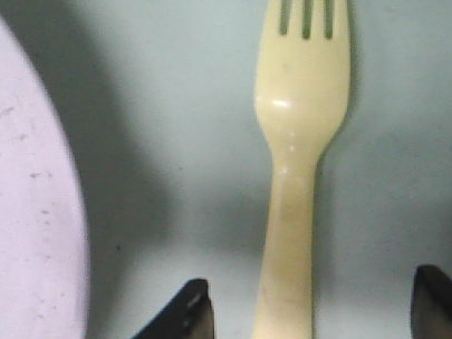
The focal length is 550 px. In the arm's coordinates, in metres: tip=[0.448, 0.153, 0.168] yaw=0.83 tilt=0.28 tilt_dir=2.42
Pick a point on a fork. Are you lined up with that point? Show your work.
Fork: at (305, 61)
Spot straight below the gripper: (321, 258)
Error right in the image ≈ -0.002 m
Error up in the image ≈ 0.057 m
Image right, in the arm's axes = (cos(yaw), sin(yaw)) = (cos(0.83), sin(0.83)) = (0.675, 0.738)
Image up, in the arm's axes = (-sin(yaw), cos(yaw)) = (-0.738, 0.675)
Move = error right × image right + error up × image up = -0.002 × (0.675, 0.738) + 0.057 × (-0.738, 0.675) = (-0.043, 0.037) m
Target = tip + move = (0.448, 0.153) + (-0.043, 0.037) = (0.405, 0.190) m
Length of the move = √((-0.043)² + 0.037²) = 0.057 m
Lined up (within 0.02 m)? 0.057 ≥ 0.02, so no
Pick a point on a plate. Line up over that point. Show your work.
Plate: at (19, 229)
Spot straight below the gripper: (321, 258)
Error right in the image ≈ -0.083 m
Error up in the image ≈ 0.014 m
Image right, in the arm's axes = (cos(yaw), sin(yaw)) = (cos(0.83), sin(0.83)) = (0.675, 0.738)
Image up, in the arm's axes = (-sin(yaw), cos(yaw)) = (-0.738, 0.675)
Move = error right × image right + error up × image up = -0.083 × (0.675, 0.738) + 0.014 × (-0.738, 0.675) = (-0.066, -0.052) m
Target = tip + move = (0.448, 0.153) + (-0.066, -0.052) = (0.382, 0.101) m
Length of the move = √((-0.066)² + (-0.052)²) = 0.084 m
Lined up already (within 0.02 m)? 0.084 ≥ 0.02, so no
